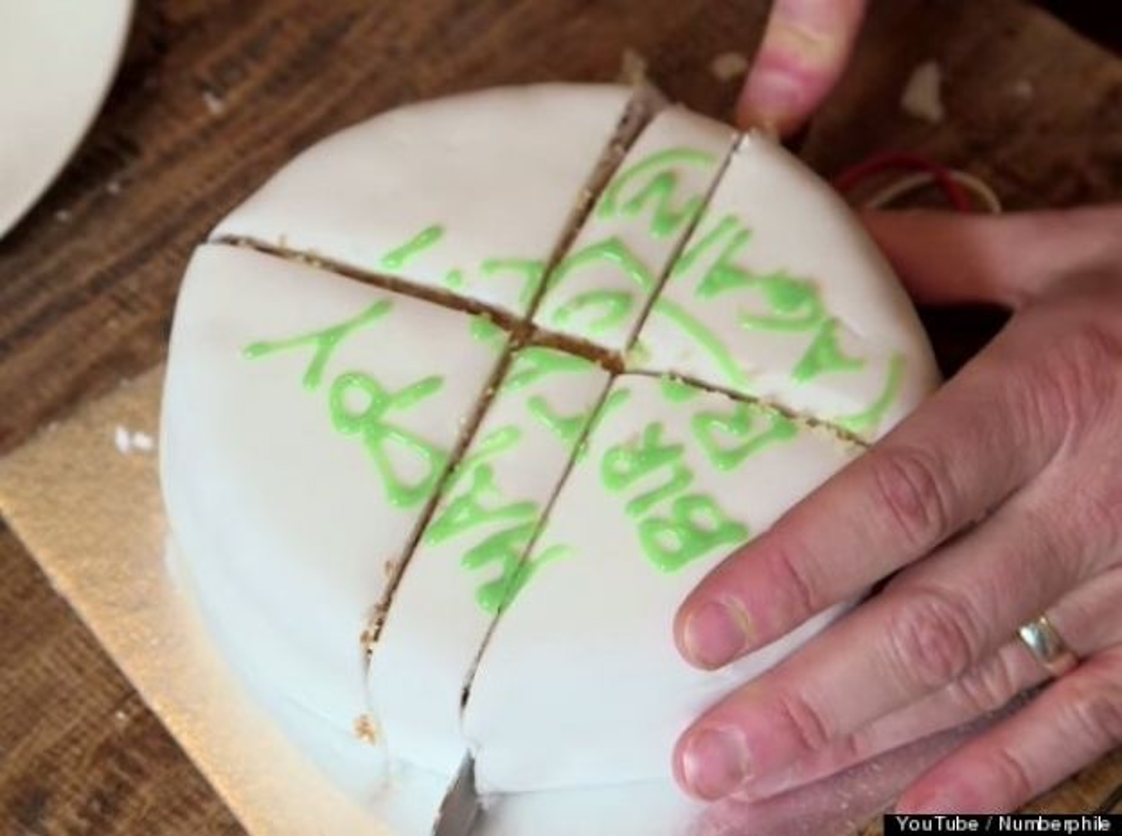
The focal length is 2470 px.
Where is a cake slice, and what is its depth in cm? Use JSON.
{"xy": [306, 471], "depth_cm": 61.9}
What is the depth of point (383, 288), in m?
0.647
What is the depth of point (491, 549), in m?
0.605
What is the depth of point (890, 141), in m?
0.758
